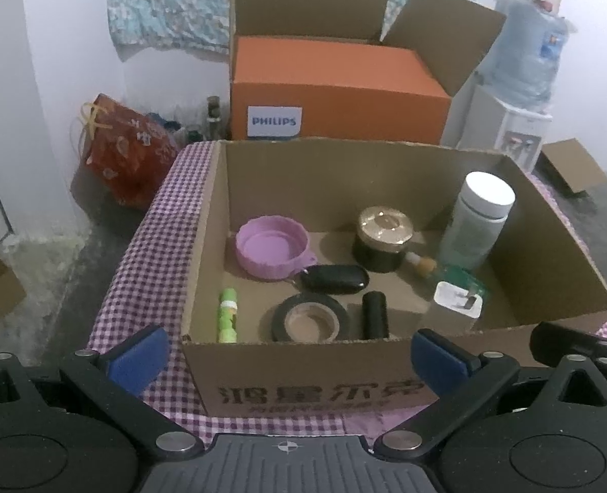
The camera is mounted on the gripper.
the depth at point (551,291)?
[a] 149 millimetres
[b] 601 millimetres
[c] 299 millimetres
c
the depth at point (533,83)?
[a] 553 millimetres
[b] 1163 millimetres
b
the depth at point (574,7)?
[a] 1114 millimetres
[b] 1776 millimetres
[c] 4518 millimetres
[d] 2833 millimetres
a
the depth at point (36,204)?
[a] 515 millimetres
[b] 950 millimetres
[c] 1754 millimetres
b
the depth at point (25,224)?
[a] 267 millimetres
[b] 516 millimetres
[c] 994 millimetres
c
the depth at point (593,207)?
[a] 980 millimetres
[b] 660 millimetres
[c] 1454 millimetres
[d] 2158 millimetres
c
